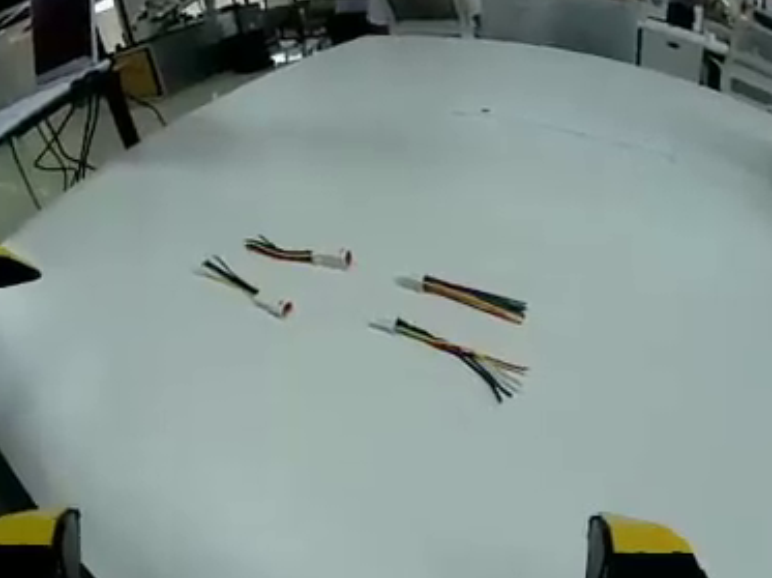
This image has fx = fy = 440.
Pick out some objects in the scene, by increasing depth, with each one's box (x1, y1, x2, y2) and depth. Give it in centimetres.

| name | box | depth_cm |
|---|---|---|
| multicolored wire connector | [370, 317, 528, 404] | 21.6 |
| multicolored wire connector | [399, 276, 526, 323] | 24.7 |
| multicolored wire connector | [199, 257, 294, 319] | 32.5 |
| multicolored wire connector | [244, 234, 354, 269] | 33.5 |

